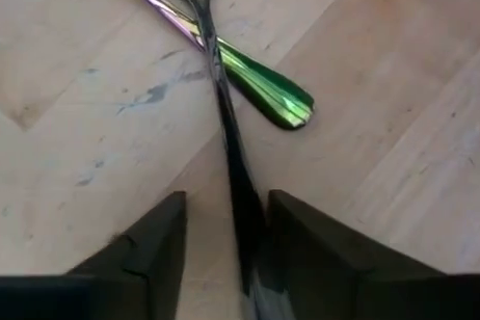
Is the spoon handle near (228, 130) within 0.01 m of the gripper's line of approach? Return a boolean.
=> false
